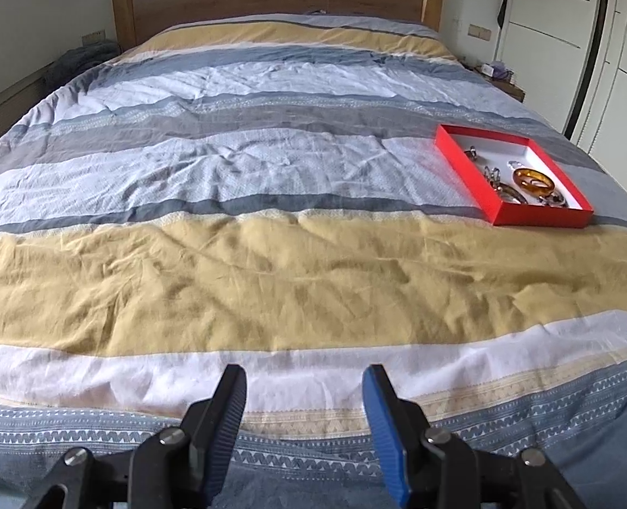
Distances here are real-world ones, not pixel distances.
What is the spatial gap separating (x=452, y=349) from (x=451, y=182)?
264mm

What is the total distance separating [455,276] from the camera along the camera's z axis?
0.302 metres

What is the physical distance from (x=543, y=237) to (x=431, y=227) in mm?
169

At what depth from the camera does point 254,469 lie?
0.167 m

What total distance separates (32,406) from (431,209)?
459 millimetres

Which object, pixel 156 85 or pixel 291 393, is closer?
pixel 291 393

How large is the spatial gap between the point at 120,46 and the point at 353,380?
2.135 m

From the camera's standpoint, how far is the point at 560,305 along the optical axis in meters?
0.281

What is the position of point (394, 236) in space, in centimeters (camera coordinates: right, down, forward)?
(8.4, -2.0, 34.0)

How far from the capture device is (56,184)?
1.314 ft

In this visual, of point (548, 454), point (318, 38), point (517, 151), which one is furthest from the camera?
point (318, 38)

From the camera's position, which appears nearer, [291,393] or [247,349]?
[291,393]

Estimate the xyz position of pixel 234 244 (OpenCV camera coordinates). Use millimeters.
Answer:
(-75, -11, 316)

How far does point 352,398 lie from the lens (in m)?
0.209

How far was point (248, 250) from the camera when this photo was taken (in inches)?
12.18

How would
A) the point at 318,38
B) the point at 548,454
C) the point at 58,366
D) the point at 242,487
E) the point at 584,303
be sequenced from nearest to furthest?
the point at 242,487, the point at 548,454, the point at 58,366, the point at 584,303, the point at 318,38

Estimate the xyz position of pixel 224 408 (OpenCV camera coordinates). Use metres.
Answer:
(-0.026, 0.045, 0.089)

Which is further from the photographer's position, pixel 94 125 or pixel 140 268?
pixel 94 125

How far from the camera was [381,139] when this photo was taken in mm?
510

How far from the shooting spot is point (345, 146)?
1.577 feet

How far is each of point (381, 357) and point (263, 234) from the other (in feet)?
0.540

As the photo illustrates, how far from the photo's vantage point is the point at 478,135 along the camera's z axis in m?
0.501

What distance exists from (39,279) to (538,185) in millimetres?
686
